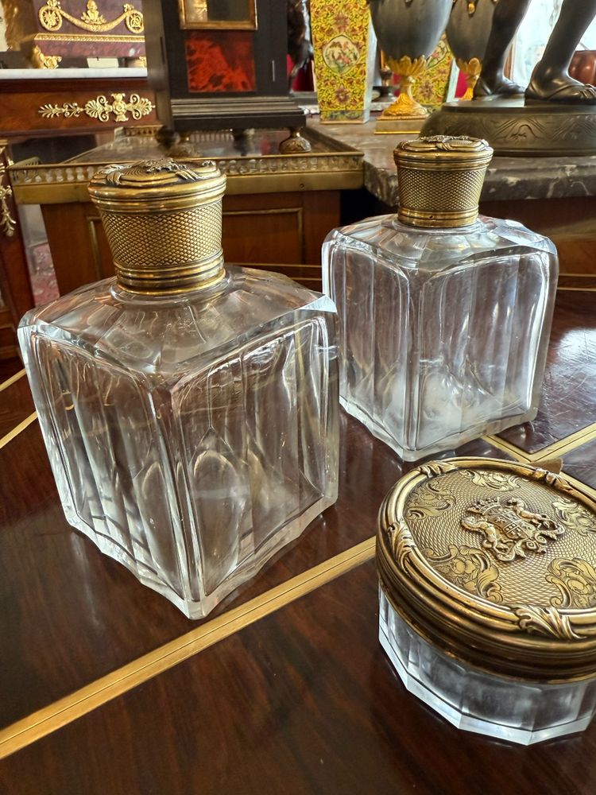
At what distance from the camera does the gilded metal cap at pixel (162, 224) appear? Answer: 33.0 cm
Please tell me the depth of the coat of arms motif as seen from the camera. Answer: 31.0 cm
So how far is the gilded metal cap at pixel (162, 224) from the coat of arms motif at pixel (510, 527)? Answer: 17.0 cm
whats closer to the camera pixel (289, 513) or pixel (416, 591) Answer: pixel (416, 591)
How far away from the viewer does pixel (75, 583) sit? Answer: 36.7 cm
